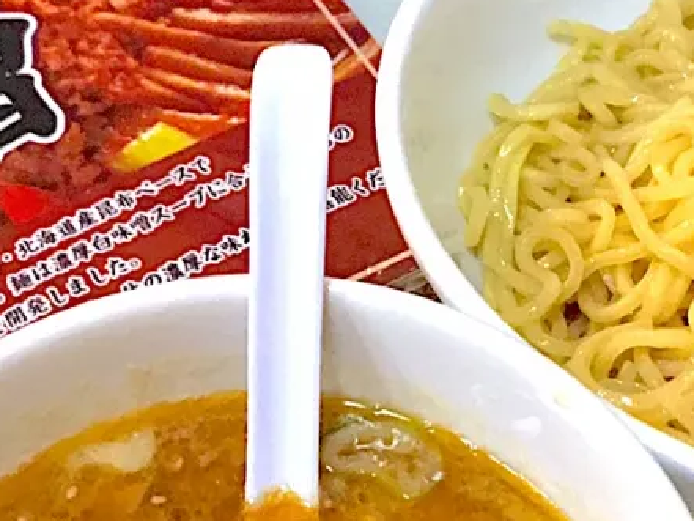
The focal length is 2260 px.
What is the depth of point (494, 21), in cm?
51.4
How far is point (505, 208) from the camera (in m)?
0.492
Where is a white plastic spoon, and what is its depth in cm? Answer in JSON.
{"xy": [285, 268], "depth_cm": 39.4}
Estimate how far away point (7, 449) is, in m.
0.395
